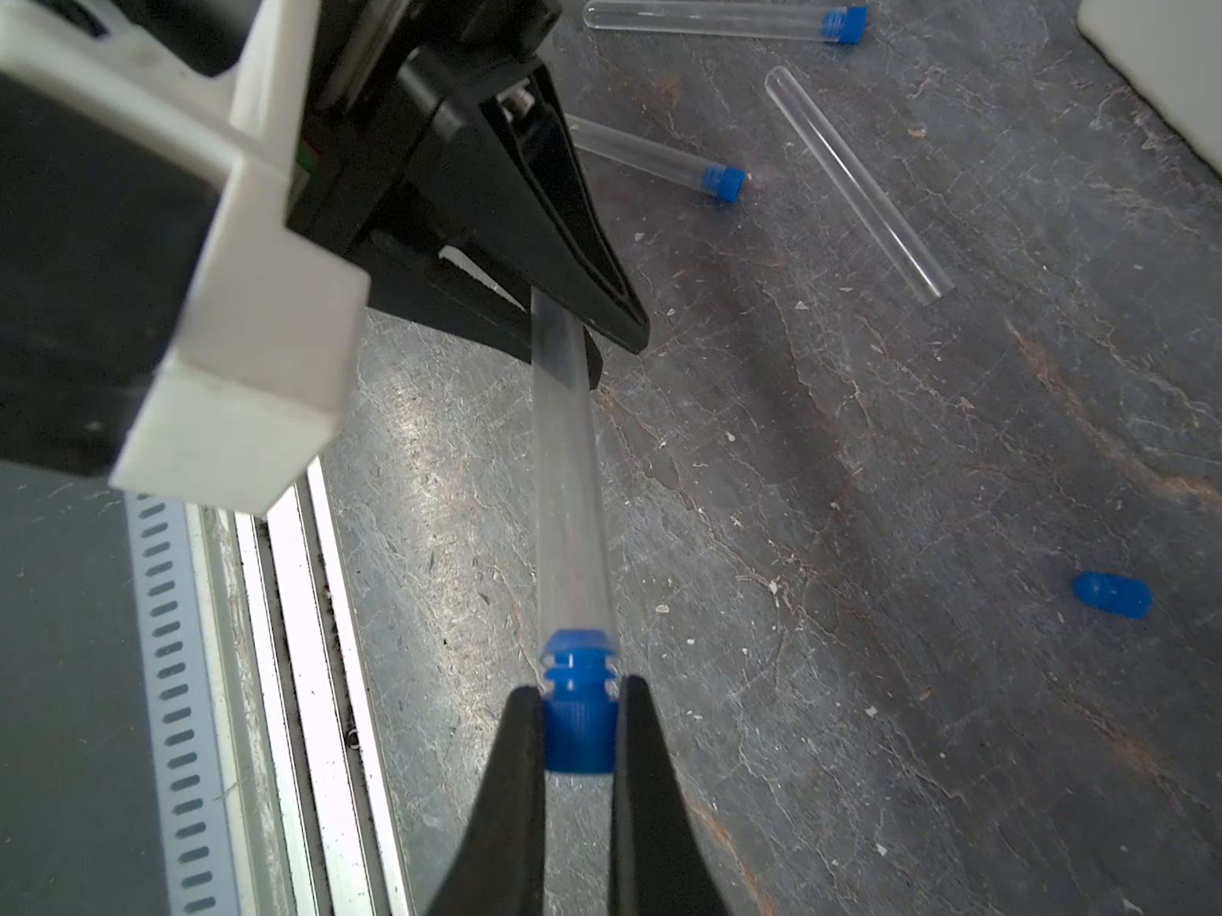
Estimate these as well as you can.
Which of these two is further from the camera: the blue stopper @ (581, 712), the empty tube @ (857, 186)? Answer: the empty tube
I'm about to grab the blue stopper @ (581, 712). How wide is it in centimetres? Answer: 1.2 centimeters
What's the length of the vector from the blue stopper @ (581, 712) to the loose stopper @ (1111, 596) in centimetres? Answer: 27.5 centimeters
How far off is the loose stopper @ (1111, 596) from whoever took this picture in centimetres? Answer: 22.8 centimeters
